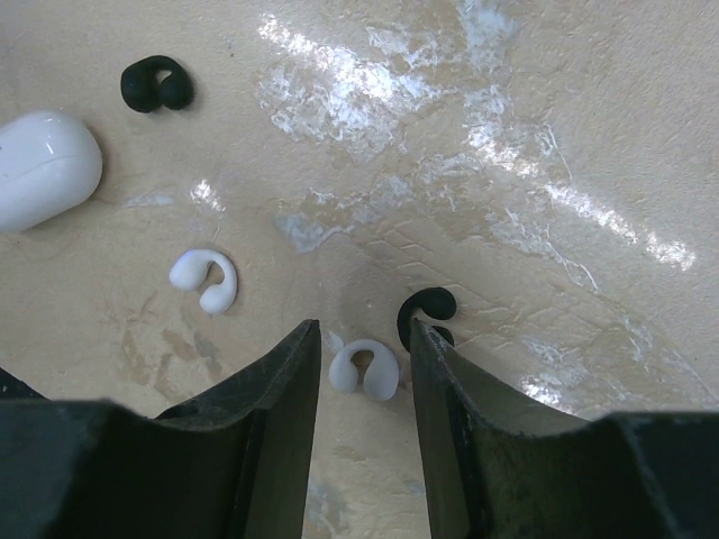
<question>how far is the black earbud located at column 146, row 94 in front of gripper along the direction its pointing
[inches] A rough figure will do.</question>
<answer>Roughly 3 in</answer>
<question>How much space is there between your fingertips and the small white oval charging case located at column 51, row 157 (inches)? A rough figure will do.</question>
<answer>Roughly 6 in</answer>
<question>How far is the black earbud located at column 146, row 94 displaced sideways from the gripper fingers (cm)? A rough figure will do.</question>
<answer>9 cm to the left</answer>
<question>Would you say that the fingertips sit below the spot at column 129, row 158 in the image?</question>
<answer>Yes</answer>
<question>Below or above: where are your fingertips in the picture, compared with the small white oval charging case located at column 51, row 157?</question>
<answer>Below</answer>
